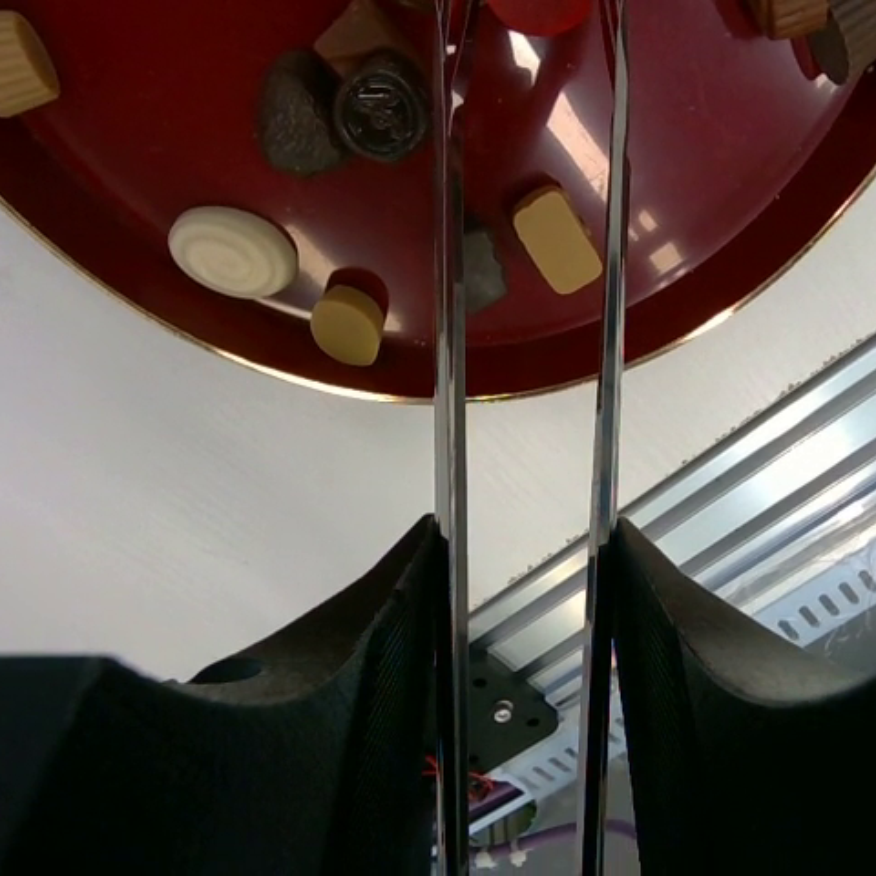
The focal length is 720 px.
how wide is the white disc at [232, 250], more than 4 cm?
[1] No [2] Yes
[1]
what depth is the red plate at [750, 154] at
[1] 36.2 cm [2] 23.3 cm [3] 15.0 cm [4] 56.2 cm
[2]
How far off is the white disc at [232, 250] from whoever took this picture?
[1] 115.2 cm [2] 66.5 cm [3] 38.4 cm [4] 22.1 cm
[4]
